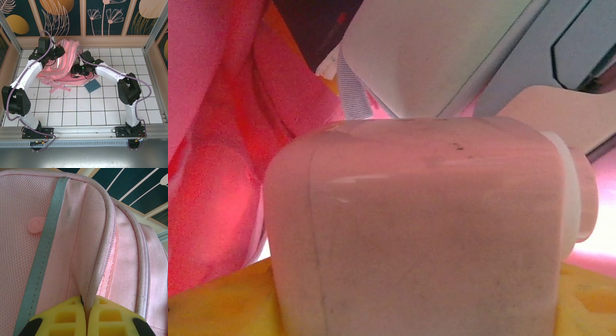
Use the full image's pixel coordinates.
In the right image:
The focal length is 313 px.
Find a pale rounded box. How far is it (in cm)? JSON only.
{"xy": [422, 226], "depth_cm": 5.9}
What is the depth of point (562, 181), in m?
0.06
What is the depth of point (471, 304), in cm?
6.3
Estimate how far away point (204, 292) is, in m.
0.07
